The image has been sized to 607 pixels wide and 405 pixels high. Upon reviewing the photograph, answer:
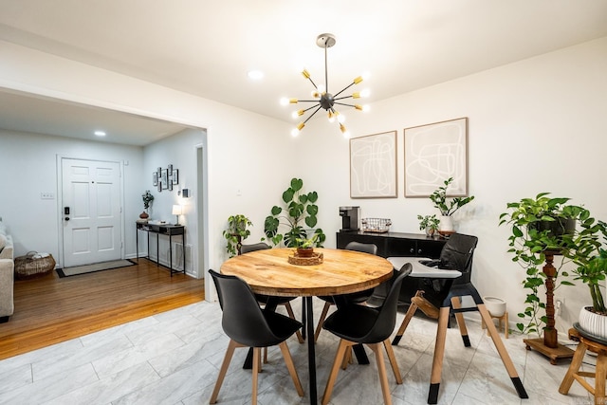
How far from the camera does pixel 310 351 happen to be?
1643 mm

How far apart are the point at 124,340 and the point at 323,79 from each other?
324 centimetres

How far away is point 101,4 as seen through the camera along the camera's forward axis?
5.90 ft

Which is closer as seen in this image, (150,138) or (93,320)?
(93,320)

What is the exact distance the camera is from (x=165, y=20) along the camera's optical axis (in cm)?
197

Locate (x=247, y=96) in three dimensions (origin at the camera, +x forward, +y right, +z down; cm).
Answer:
(341, -72, -135)

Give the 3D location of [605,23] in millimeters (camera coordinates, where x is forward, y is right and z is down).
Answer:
(2064, 2317, -1375)

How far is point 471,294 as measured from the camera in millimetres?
1997

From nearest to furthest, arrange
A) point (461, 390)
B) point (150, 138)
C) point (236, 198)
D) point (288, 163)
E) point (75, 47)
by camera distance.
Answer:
point (461, 390) → point (75, 47) → point (236, 198) → point (288, 163) → point (150, 138)

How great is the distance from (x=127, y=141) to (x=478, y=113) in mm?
6256

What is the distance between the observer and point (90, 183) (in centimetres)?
556

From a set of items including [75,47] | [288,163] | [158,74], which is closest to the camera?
[75,47]

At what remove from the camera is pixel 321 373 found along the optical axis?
1.96 meters

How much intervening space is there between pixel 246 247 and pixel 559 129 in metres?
3.07

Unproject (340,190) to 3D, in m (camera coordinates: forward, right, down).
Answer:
(4.08, 0.57, -0.19)

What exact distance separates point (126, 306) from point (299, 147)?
3316mm

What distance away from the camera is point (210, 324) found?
2785 millimetres

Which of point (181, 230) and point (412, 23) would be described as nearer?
point (412, 23)

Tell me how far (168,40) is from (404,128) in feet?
8.78

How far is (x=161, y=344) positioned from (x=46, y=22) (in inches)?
106

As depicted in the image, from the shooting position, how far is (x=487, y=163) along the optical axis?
9.20 feet

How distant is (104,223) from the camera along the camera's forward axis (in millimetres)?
5746
